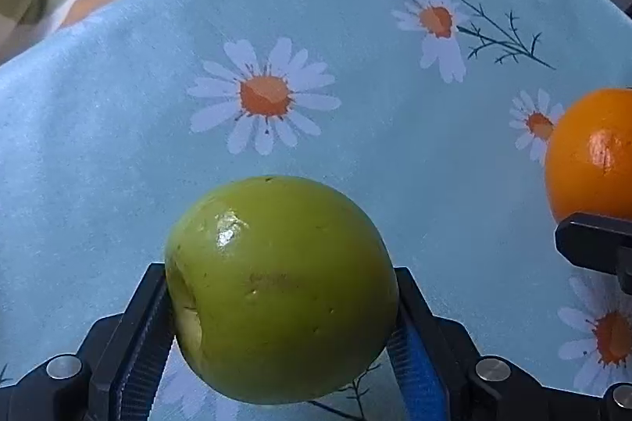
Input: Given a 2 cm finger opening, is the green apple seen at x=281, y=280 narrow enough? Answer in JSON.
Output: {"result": false}
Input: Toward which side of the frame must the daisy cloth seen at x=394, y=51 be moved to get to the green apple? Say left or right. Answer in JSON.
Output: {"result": "left"}
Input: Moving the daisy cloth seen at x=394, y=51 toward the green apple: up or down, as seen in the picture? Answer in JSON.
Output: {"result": "down"}
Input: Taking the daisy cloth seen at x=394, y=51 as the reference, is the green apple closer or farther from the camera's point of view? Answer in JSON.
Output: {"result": "closer"}
